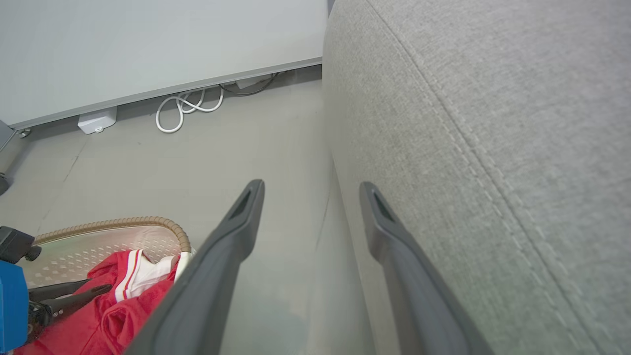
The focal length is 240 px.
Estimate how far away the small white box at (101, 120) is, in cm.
64.0
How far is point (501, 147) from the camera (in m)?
0.10
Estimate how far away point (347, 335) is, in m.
0.35
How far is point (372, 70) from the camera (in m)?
0.19
